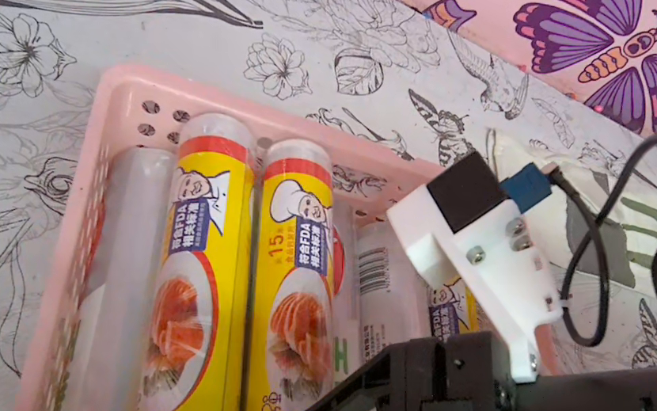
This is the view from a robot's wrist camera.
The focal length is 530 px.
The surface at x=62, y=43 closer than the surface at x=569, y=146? Yes.
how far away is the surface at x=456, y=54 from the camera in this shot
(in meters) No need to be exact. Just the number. 0.57
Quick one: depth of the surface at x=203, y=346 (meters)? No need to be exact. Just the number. 0.21
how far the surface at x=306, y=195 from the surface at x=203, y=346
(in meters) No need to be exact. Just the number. 0.09
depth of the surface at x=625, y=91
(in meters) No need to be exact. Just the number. 0.66
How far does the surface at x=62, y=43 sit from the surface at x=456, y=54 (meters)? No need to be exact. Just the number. 0.37
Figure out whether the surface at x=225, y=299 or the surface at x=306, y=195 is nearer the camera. surface at x=225, y=299
